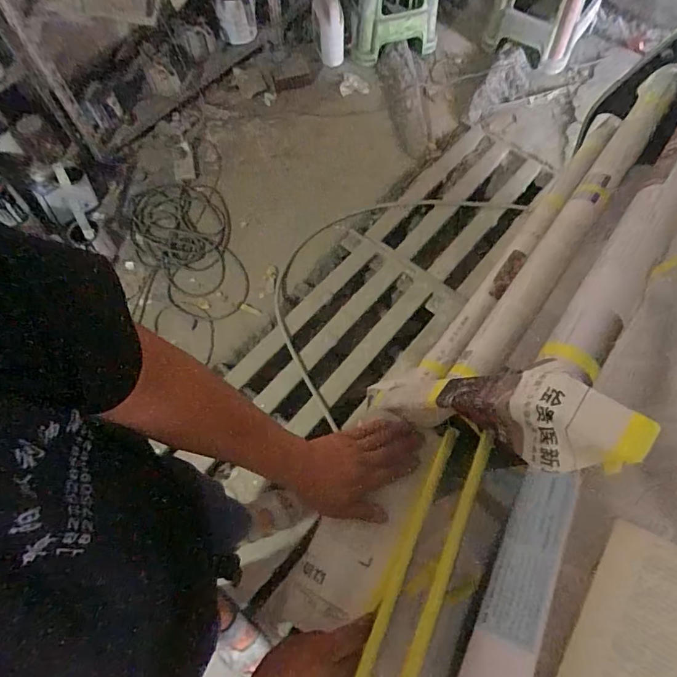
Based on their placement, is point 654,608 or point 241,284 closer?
point 654,608

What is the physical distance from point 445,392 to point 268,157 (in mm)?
1683

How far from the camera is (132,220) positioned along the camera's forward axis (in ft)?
5.594

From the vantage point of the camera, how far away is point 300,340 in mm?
1530

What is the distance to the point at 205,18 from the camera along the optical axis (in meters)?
1.782

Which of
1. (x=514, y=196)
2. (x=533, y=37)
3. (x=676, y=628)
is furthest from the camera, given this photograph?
(x=533, y=37)

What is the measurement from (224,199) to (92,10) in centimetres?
67.5

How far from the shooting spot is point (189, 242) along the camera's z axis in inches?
66.41

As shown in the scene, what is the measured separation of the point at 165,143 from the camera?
178.5 centimetres

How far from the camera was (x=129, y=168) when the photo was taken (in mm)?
1750

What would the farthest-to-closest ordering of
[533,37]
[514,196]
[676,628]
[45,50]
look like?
[533,37]
[514,196]
[45,50]
[676,628]

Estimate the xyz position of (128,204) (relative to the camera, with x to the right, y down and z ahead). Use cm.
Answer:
(-80.5, -51.5, 172.3)

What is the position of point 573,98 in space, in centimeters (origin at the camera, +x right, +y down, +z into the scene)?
(104.8, -107.2, 200.7)

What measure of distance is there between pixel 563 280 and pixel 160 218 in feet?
5.043

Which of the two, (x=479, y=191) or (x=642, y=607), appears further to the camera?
(x=479, y=191)

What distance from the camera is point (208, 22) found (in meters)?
1.802

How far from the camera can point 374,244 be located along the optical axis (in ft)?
5.493

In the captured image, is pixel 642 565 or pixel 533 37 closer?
pixel 642 565

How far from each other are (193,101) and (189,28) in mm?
265

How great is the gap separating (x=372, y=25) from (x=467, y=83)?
0.497 m

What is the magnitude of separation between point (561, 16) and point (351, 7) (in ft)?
2.951

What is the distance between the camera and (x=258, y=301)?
159.5 cm

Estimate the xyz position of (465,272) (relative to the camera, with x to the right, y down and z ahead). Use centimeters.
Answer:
(46.3, -24.1, 163.8)
